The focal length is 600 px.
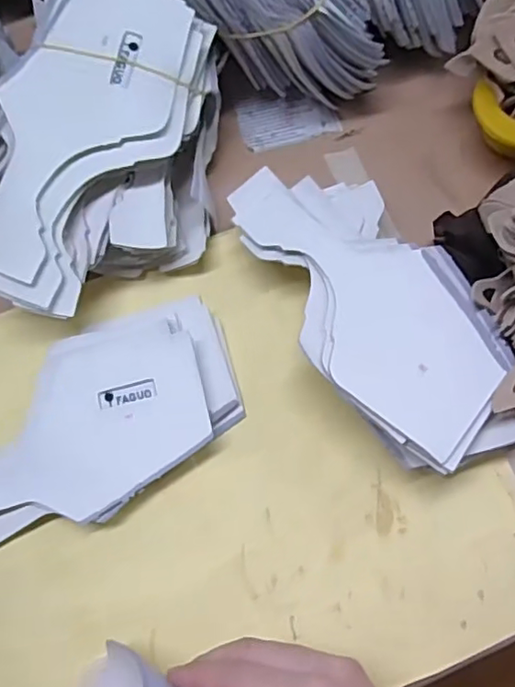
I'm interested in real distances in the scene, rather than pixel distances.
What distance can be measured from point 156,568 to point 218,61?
0.34 meters

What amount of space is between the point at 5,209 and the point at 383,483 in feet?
0.92

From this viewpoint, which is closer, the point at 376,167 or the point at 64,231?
the point at 64,231

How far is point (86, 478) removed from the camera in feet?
1.16

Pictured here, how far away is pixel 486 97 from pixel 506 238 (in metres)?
0.12

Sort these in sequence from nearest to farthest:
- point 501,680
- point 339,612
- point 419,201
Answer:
point 339,612, point 419,201, point 501,680

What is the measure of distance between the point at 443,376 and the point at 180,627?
0.699 ft

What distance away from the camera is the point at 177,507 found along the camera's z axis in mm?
362

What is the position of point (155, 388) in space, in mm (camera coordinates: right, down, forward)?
(-63, 28, 371)

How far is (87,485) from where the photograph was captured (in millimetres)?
351

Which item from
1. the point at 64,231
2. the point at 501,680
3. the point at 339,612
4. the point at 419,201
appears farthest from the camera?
the point at 501,680

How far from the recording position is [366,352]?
1.143ft

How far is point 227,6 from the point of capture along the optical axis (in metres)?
0.40

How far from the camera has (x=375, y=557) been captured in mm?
351

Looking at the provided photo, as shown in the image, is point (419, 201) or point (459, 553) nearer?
point (459, 553)

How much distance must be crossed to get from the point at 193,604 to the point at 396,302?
217mm

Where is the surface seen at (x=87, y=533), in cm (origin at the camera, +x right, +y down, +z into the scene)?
(-10.2, 11.5, 35.7)

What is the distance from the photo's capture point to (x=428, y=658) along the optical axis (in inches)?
12.76

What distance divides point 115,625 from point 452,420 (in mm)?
227

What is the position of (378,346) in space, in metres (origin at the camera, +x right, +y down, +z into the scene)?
(0.072, 0.003, 0.351)

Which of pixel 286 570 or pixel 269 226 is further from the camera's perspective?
pixel 269 226

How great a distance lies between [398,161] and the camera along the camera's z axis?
450 mm

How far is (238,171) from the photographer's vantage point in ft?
1.47
